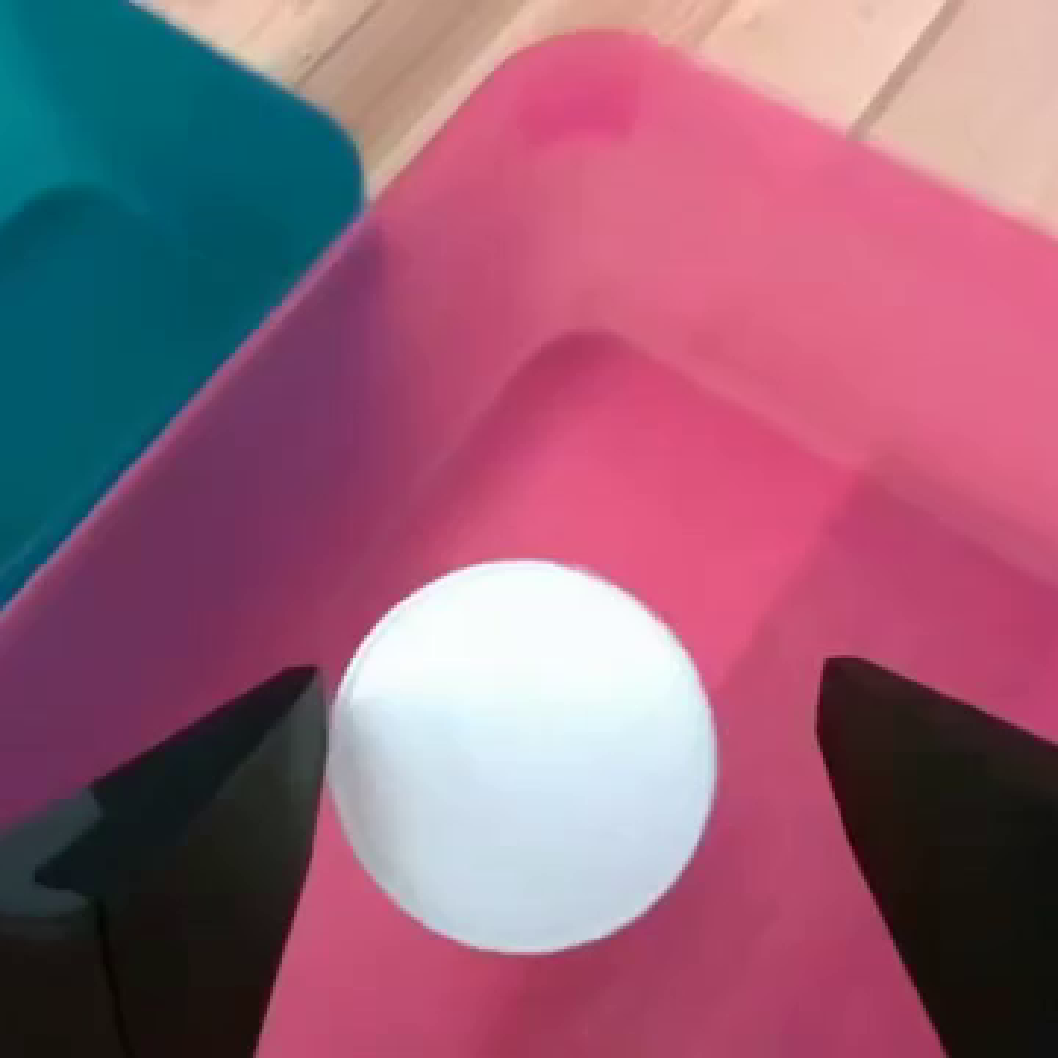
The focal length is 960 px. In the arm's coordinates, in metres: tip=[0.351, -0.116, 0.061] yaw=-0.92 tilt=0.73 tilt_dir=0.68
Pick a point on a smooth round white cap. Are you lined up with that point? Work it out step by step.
Smooth round white cap: at (524, 756)
Spot straight below the gripper: (567, 703)
Error right in the picture ≈ -0.005 m
Error up in the picture ≈ -0.006 m
Picture right, in the arm's axes = (cos(yaw), sin(yaw)) = (cos(-0.92), sin(-0.92)) = (0.606, -0.796)
Picture up, in the arm's axes = (-sin(yaw), cos(yaw)) = (0.796, 0.606)
Move = error right × picture right + error up × picture up = -0.005 × (0.606, -0.796) + (-0.006) × (0.796, 0.606) = (-0.008, 0.000) m
Goal = tip + move = (0.351, -0.116) + (-0.008, 0.000) = (0.343, -0.116) m
Length of the move = √((-0.008)² + 0.000²) = 0.008 m
Lined up (within 0.02 m)? 0.008 < 0.02, so yes
